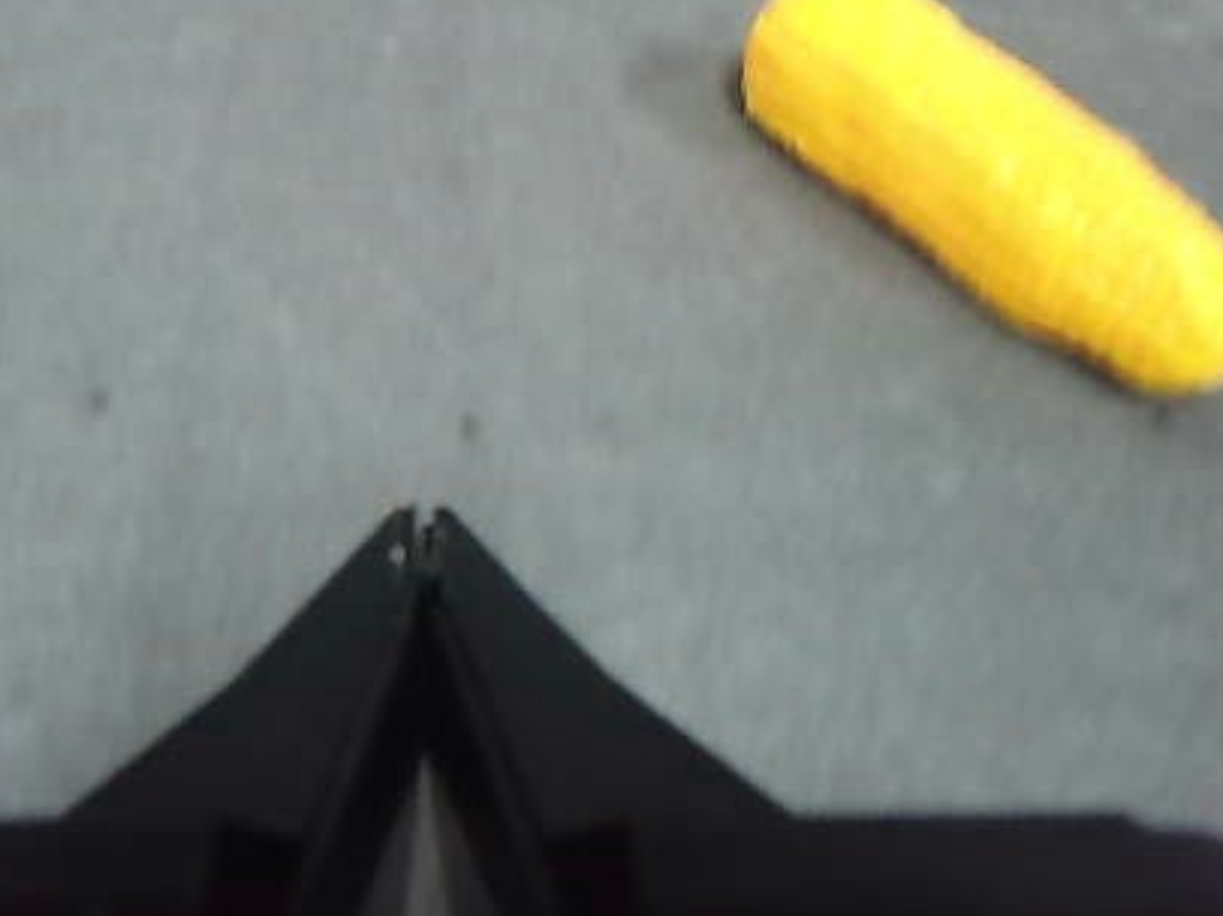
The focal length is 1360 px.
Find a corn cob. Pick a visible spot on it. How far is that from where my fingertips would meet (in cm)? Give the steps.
Where the fingertips would meet: pixel (419, 555), depth: about 13.3 cm
Corn cob: pixel (1001, 179), depth: about 29.3 cm
Ahead = object depth - fingertip depth = 29.3 - 13.3 = 16.0 cm
Right of the fingertips: about 12.4 cm
Down from the fingertips: about -4.8 cm
Total distance = sqrt(ahead^2 + right^2 + down^2) = sqrt(16.0^2 + 12.4^2 + (-4.8)^2) = 20.8 cm
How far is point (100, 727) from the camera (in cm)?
21.5
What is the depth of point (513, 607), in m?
0.109
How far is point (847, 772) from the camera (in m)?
0.218
